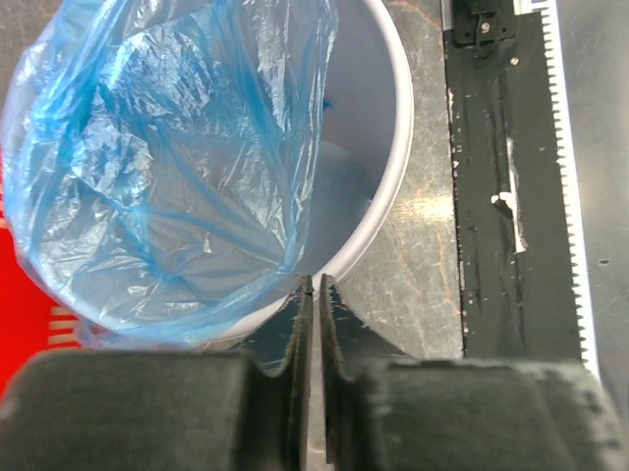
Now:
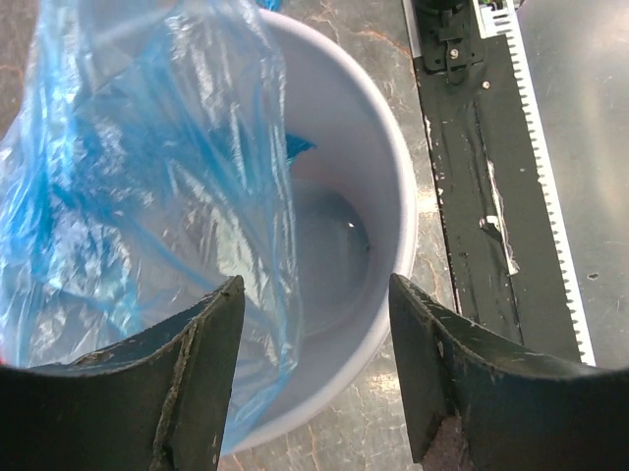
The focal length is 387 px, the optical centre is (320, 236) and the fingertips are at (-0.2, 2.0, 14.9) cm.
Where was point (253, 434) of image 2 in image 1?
[240, 321]
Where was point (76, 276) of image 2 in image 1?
[94, 171]
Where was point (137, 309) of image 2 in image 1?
[145, 215]
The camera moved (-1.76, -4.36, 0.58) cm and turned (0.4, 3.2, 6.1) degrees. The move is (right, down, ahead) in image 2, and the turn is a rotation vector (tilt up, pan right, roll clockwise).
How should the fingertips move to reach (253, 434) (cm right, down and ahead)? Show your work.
Match in image 1: (240, 321)
Lens distortion: small
Without the rotation = (240, 321) rotated by (-0.4, -3.2, -6.1) degrees = (227, 334)
Shift in y = 334 − 434 = -100 px
Pixels from centre = 334 − 236 = 98 px
Depth = (focal length × move down − pixels from centre × move ahead) / shift = (387 × (-4.36) − 98 × 0.58) / (-100) = (-1687.32 − 56.84) / (-100) = -1744.16 / (-100) = 17.4 cm
Right of the camera ≈ -3.1 cm
Down from the camera ≈ 9.0 cm
Offset = (right, down, depth) − fingertips = (-3.1, 9.0, 17.4) − (-0.2, 2.0, 14.9) = (-2.9, 7.0, 2.5) cm
Is that point where the fingertips would close? no
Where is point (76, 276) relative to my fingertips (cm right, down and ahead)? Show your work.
Match in image 1: (94, 171)
Lens distortion: small
Without the rotation = (94, 171) rotated by (-0.4, -3.2, -6.1) degrees = (58, 198)
Shift in y = 198 − 276 = -78 px
Pixels from centre = 198 − 236 = -38 px
Depth = (focal length × move down − pixels from centre × move ahead) / shift = (387 × (-4.36) − (-38) × 0.58) / (-78) = (-1687.32 − (-22.04)) / (-78) = -1665.28 / (-78) = 21.3 cm
Right of the camera ≈ -13.6 cm
Down from the camera ≈ 2.2 cm
Offset = (right, down, depth) − fingertips = (-13.6, 2.2, 21.3) − (-0.2, 2.0, 14.9) = (-13.4, 0.2, 6.4) cm
Is that point where the fingertips would close? no
